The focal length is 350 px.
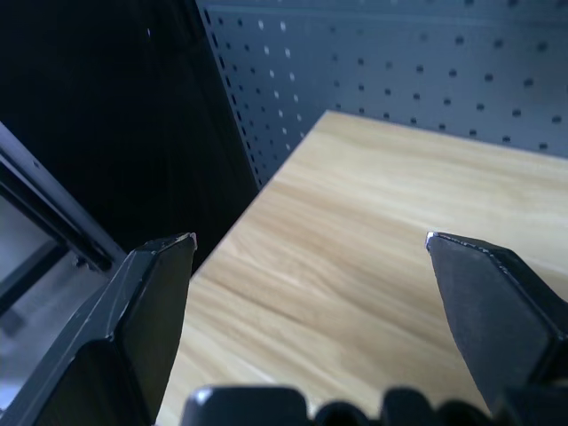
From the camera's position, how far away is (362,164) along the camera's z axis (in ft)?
0.98

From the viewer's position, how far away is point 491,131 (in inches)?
10.82

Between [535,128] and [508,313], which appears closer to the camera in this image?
[508,313]

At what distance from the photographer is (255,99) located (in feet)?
1.49

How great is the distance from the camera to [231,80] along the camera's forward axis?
17.84 inches

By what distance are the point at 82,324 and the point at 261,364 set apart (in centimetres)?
16.7

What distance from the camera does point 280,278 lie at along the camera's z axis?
0.810 ft

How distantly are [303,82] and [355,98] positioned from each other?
6.3 cm

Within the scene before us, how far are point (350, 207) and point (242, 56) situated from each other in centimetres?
24.3

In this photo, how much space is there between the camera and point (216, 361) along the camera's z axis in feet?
0.72

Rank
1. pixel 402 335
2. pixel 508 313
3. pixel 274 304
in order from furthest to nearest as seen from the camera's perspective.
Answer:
pixel 274 304, pixel 402 335, pixel 508 313

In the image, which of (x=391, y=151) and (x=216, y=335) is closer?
(x=216, y=335)

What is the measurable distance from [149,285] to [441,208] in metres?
0.23

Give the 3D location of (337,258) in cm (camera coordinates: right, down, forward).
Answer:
(3.8, 3.1, 24.7)

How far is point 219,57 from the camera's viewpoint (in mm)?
434

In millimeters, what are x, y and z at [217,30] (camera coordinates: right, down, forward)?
(-76, -213, 399)

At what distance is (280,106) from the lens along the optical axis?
42.5cm

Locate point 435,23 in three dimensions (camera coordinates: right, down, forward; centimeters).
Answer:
(10.6, -13.5, 24.2)

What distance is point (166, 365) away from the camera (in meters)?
0.08

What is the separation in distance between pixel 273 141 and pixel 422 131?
0.781 ft

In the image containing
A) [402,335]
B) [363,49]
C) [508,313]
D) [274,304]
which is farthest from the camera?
[363,49]

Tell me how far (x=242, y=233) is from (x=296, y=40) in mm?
195

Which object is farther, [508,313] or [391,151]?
[391,151]
